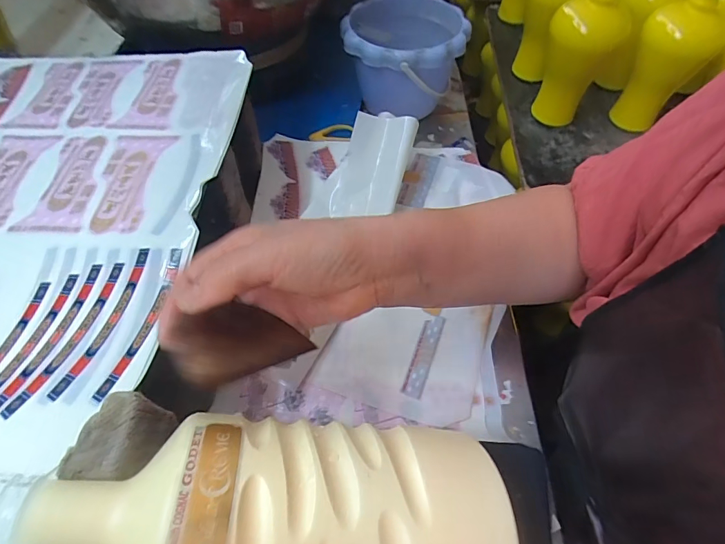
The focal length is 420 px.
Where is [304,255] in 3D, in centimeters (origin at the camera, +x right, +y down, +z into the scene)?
(-3.0, -0.8, 21.6)

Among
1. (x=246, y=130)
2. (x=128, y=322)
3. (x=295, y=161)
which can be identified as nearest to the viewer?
(x=128, y=322)

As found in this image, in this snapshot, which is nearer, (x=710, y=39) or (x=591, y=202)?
(x=591, y=202)

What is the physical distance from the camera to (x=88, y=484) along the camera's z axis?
0.621 feet

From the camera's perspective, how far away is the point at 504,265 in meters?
0.307

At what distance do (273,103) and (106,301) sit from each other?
0.440 m

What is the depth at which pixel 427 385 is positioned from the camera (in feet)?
1.222

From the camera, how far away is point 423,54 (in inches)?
19.16

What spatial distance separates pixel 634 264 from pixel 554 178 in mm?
411

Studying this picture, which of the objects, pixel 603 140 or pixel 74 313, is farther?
pixel 603 140

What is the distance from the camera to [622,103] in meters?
0.666

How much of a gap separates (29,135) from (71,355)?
24.2cm

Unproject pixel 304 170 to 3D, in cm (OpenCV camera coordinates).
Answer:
(-7.4, -13.0, 53.3)

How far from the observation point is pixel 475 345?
0.393 m

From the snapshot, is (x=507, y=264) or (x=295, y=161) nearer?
(x=507, y=264)

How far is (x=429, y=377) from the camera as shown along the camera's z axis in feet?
1.236

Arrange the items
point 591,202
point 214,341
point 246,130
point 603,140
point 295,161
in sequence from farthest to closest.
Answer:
point 603,140 > point 295,161 > point 246,130 > point 591,202 > point 214,341

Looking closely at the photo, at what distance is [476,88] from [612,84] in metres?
0.578

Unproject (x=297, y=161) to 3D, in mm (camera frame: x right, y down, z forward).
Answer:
(-84, -143, 536)

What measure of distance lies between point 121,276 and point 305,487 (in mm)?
192

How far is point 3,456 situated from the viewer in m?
0.222

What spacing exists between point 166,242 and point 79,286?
0.061 metres

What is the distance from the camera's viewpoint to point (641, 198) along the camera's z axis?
25.3 cm
